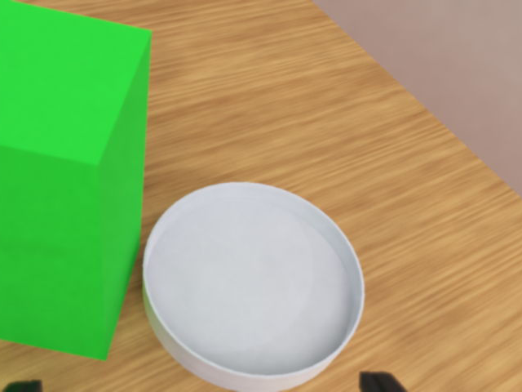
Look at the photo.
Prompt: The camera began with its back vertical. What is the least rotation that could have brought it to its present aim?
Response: 49°

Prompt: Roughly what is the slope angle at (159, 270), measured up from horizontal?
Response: 0°

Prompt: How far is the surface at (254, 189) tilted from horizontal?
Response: 88°

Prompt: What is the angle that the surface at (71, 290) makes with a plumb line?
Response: 0°

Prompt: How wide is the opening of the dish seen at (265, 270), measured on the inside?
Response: 11 cm

